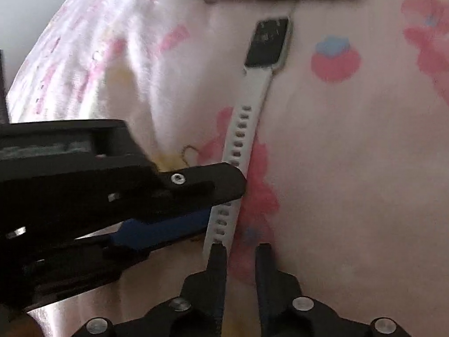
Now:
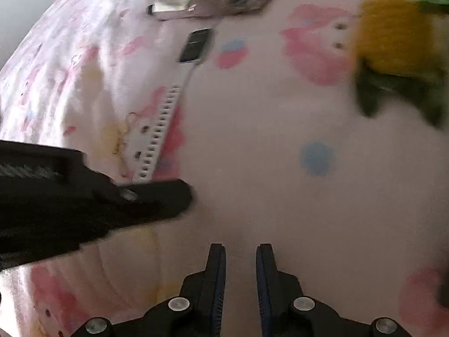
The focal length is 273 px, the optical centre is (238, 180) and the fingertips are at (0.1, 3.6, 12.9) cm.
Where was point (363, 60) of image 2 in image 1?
out of view
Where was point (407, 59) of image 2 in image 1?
out of view
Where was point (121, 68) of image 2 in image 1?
[160, 70]
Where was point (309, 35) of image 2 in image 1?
[441, 42]
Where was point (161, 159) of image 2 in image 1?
[244, 227]
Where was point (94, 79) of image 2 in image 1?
[123, 84]
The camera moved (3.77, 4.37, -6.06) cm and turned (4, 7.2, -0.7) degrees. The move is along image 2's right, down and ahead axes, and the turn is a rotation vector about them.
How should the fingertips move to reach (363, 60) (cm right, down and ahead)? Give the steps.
In image 1: out of view, so can't triangulate
Depth: about 14.1 cm
Right of the camera: about 7.6 cm
Down from the camera: about -7.3 cm
From the fingertips = (right, down, depth) - fingertips = (7.6, -7.3, 14.1) - (0.1, 3.6, 12.9) = (7.5, -10.9, 1.2) cm
If I closed now, would that point be between the fingertips? no
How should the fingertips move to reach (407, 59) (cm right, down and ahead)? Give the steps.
In image 1: out of view, so can't triangulate
Depth: about 12.0 cm
Right of the camera: about 9.4 cm
Down from the camera: about -6.8 cm
From the fingertips = (right, down, depth) - fingertips = (9.4, -6.8, 12.0) - (0.1, 3.6, 12.9) = (9.3, -10.4, -0.9) cm
If I closed now, would that point be between the fingertips? no
